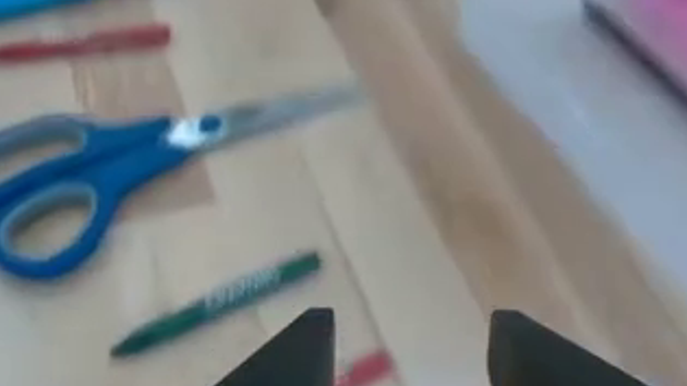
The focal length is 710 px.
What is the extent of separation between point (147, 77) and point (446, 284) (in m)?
0.174

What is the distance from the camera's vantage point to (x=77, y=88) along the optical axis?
33.5cm

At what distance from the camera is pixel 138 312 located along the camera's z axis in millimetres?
270

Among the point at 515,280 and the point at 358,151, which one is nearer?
the point at 515,280

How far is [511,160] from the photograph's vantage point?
0.343m

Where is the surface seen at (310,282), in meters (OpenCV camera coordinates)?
(-0.013, 0.037, 0.288)

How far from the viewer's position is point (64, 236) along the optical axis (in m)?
0.285

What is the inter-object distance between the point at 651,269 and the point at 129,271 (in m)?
0.224

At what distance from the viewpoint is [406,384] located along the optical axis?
26.6 cm

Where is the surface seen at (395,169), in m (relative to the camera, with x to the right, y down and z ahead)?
(0.024, -0.011, 0.331)

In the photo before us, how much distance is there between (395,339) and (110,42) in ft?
0.670

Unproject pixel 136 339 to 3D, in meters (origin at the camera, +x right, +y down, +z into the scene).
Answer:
(-0.076, 0.054, 0.260)

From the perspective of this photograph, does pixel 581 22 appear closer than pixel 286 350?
No

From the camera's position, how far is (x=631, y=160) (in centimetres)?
34.9

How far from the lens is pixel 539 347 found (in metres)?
0.089

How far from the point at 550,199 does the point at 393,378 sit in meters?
0.122

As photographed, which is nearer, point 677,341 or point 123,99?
point 677,341

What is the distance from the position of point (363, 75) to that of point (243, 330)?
156 mm

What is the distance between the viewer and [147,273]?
280mm

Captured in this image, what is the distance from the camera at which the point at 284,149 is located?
1.081 ft

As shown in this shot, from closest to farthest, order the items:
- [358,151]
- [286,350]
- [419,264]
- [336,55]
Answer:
[286,350] < [419,264] < [358,151] < [336,55]

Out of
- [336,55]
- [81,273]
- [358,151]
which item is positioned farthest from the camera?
[336,55]

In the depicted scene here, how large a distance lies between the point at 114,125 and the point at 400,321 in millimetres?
151
